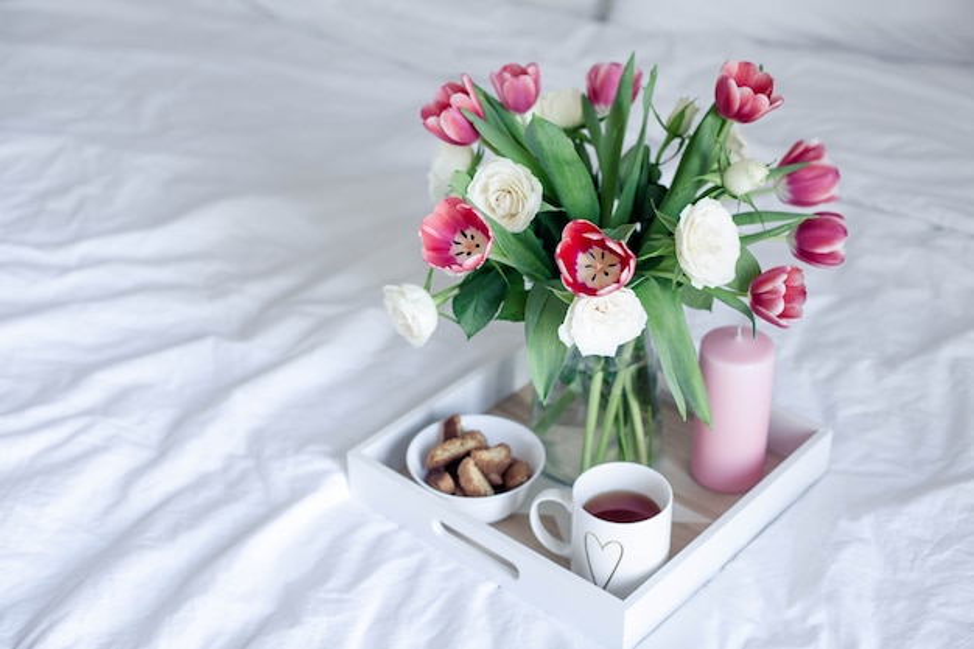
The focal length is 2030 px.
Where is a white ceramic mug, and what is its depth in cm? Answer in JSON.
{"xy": [613, 525], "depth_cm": 157.8}
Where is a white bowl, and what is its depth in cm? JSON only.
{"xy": [494, 436], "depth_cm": 176.8}
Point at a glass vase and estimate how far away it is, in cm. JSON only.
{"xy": [601, 411], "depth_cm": 171.7}
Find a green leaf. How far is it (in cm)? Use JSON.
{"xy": [615, 142], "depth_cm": 168.6}
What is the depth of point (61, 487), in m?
1.742
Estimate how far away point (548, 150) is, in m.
1.615
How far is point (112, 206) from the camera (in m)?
2.177
